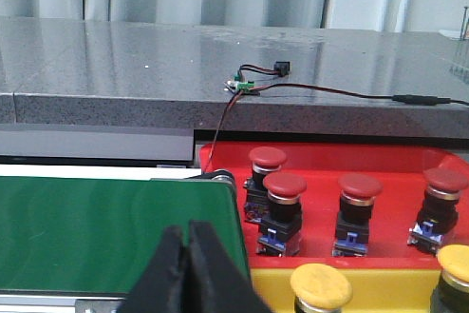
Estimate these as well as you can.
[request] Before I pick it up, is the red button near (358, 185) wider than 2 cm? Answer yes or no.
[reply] Yes.
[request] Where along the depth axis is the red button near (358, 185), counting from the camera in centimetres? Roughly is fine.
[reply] 41 cm.
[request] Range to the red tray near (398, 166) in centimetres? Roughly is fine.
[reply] 61 cm.
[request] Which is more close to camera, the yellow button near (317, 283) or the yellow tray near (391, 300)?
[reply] The yellow button.
